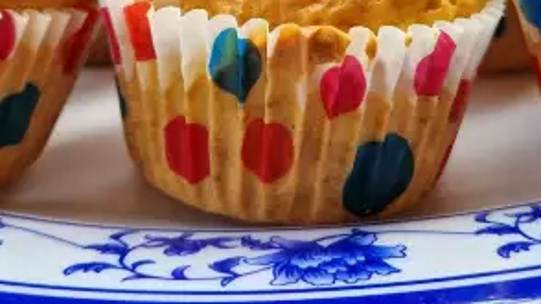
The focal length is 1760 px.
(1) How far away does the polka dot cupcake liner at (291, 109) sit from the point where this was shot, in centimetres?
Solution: 28.1 cm.
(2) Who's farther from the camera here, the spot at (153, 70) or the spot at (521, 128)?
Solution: The spot at (521, 128).
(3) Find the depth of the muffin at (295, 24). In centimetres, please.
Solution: 27.9 cm.
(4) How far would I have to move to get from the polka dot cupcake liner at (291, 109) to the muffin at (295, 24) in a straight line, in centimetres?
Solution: 1.4 cm.
